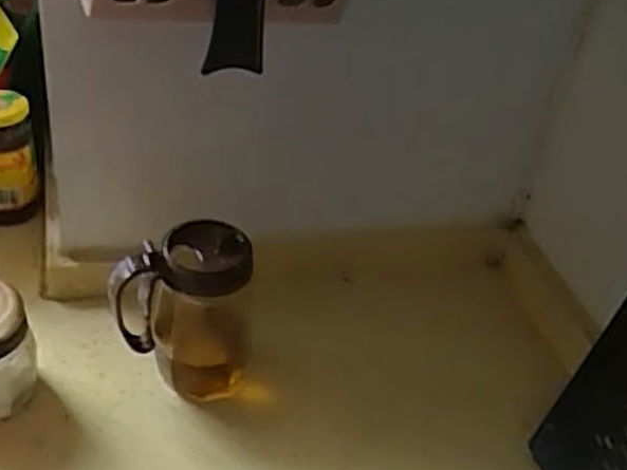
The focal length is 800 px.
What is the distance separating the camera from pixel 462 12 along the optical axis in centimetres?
71.9

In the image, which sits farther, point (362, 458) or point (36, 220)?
point (36, 220)

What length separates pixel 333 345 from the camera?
28.51 inches

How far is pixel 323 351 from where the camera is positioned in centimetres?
71.4

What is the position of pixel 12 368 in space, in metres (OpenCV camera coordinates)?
(-0.228, 0.101, 0.601)

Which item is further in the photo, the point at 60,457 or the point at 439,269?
the point at 439,269

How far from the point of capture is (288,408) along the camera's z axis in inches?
26.45

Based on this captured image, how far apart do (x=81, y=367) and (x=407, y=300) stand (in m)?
0.32

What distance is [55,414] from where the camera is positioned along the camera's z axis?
640 mm

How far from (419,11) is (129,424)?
0.43 metres

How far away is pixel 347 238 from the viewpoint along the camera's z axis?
2.593 ft

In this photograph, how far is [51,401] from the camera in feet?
2.13

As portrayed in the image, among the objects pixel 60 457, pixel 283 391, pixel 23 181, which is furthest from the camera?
pixel 23 181

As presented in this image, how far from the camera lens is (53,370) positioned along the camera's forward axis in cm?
67.7

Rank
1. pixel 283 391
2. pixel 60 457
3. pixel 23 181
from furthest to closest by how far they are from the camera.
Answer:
pixel 23 181 → pixel 283 391 → pixel 60 457

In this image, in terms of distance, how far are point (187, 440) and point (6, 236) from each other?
31.2 centimetres

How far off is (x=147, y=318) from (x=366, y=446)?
0.20 metres

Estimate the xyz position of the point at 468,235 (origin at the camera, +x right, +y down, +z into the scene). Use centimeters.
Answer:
(15.7, 0.0, 82.0)

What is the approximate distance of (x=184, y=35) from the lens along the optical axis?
0.58 m

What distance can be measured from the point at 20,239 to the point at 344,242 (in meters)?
0.33

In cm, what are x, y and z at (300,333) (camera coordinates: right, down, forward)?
(-1.1, 8.8, 71.9)

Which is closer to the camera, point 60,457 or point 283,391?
point 60,457

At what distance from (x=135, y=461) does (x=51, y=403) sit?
0.09 m
